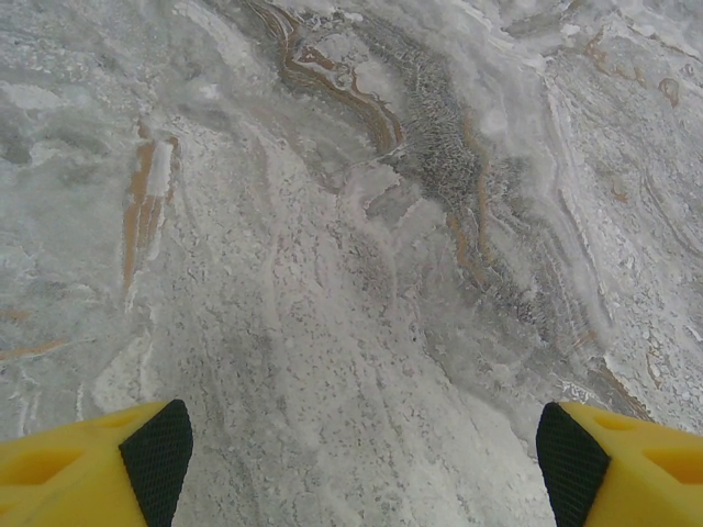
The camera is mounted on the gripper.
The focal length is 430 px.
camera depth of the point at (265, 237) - 146 mm.
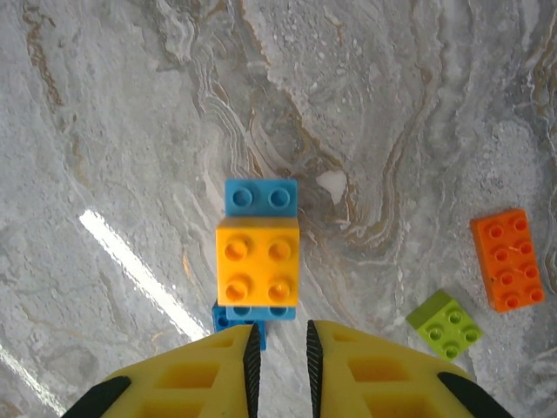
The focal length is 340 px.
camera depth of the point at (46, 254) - 229 mm.
